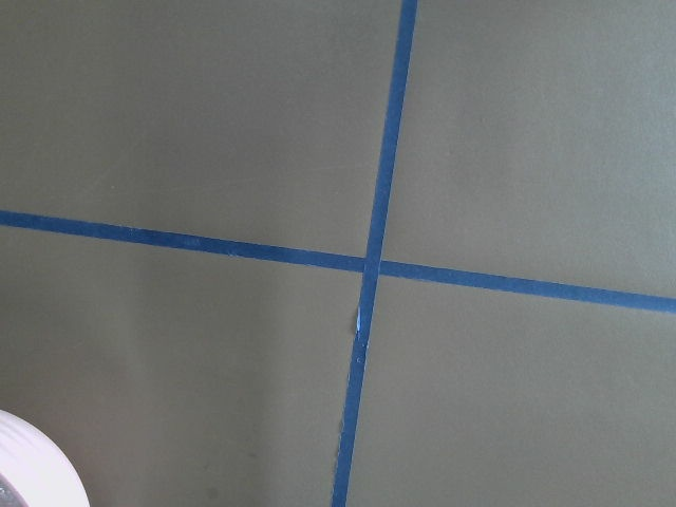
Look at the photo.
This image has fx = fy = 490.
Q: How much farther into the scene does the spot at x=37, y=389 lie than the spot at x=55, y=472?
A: Around 65 mm.
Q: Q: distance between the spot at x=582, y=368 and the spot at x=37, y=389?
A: Around 371 mm.
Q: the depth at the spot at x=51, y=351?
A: Around 328 mm.
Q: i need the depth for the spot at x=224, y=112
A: Around 322 mm.
